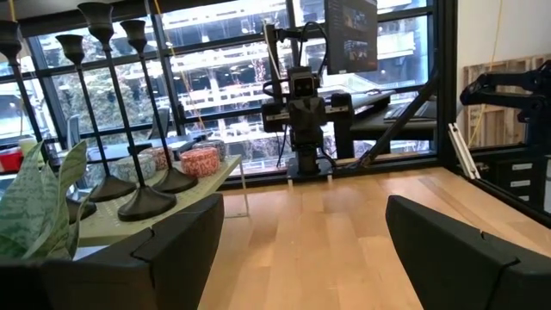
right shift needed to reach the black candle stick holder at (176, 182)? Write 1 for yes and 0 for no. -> 0
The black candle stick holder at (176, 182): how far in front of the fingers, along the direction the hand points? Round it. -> 0.28 m
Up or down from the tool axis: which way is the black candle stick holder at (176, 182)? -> down
